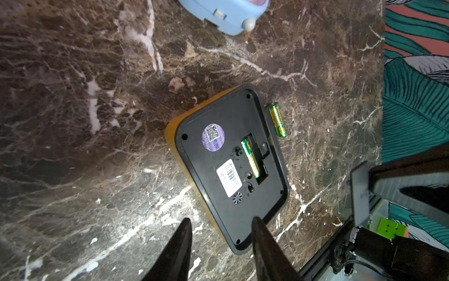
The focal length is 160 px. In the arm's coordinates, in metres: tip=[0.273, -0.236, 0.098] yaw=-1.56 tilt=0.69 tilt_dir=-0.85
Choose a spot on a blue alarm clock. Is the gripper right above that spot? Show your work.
Blue alarm clock: at (234, 15)
Spot straight below the gripper: (178, 184)
Gap right in the image ≈ 0.039 m
Gap up in the image ≈ 0.151 m
Image right, in the arm's axes = (cos(yaw), sin(yaw)) = (cos(-1.56), sin(-1.56)) = (0.011, -1.000)
Image up, in the arm's axes = (-sin(yaw), cos(yaw)) = (1.000, 0.011)
Move = gap right · image right + gap up · image up = 0.039 · (0.011, -1.000) + 0.151 · (1.000, 0.011) = (0.151, -0.037) m
Goal = tip + move = (0.273, -0.236) + (0.151, -0.037) = (0.424, -0.273) m
Distance to move = √(0.151² + (-0.037)²) = 0.155 m
Lined up (within 0.02 m)? 0.155 ≥ 0.02, so no
